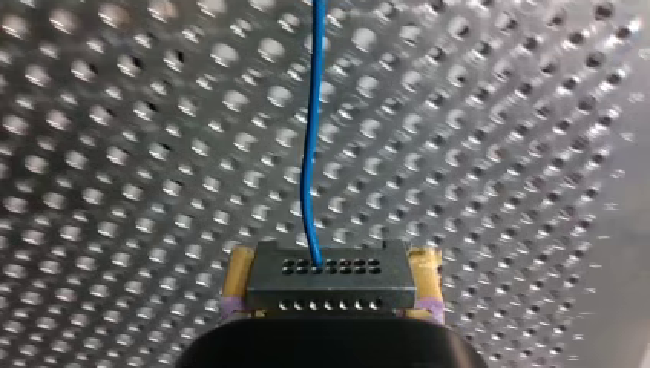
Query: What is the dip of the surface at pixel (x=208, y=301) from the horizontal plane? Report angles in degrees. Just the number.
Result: 0
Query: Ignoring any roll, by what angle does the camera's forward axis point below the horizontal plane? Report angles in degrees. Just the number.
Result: 60
